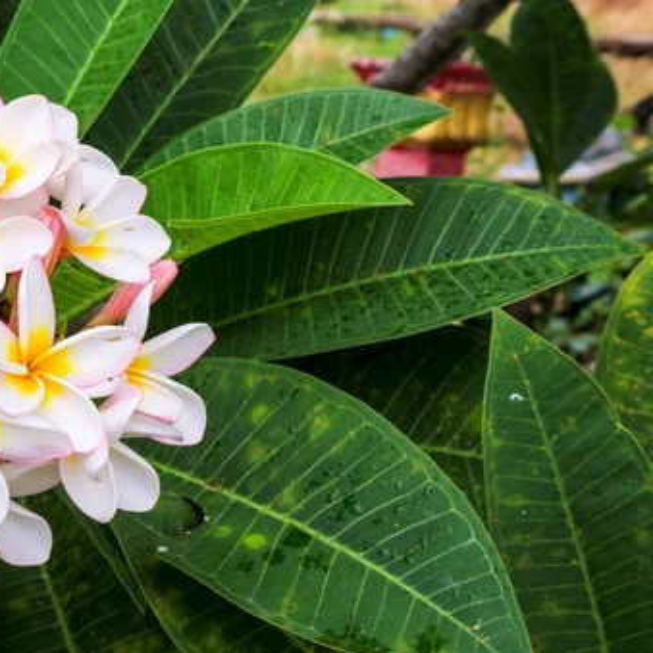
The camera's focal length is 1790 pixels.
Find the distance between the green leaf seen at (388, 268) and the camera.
28.1 inches
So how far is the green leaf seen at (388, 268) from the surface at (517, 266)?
2.0 inches
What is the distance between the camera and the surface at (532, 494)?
26.1 inches
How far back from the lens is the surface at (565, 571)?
26.3 inches
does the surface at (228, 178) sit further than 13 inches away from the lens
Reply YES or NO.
YES
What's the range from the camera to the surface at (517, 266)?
27.3 inches
